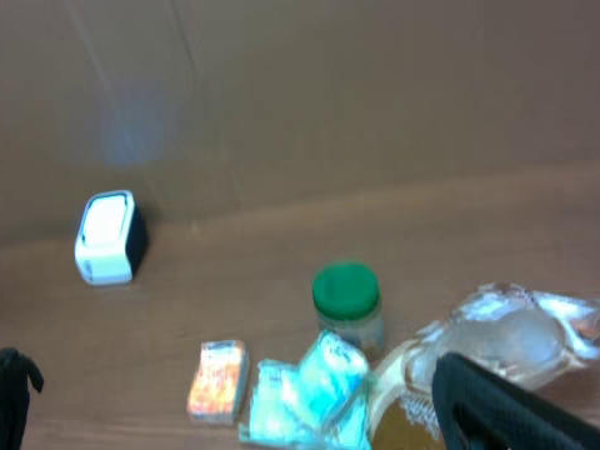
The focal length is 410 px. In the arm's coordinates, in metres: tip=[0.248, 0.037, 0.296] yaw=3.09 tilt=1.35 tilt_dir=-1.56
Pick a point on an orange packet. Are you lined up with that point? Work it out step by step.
Orange packet: at (218, 378)
Where the gripper would land if lowered vertically: below the picture
Error right in the picture ~ -0.102 m
Error up in the picture ~ 0.183 m
Picture right, in the arm's axes = (cos(yaw), sin(yaw)) = (cos(3.09), sin(3.09)) = (-0.999, 0.052)
Picture up, in the arm's axes = (-sin(yaw), cos(yaw)) = (-0.052, -0.999)
Move = error right * picture right + error up * picture up = -0.102 * (-0.999, 0.052) + 0.183 * (-0.052, -0.999) = (0.092, -0.188) m
New position = tip + move = (0.248, 0.037) + (0.092, -0.188) = (0.340, -0.151) m
Length of the move = sqrt(0.092**2 + (-0.188)**2) = 0.209 m
Lined up (within 0.02 m)? 0.209 >= 0.02, so no
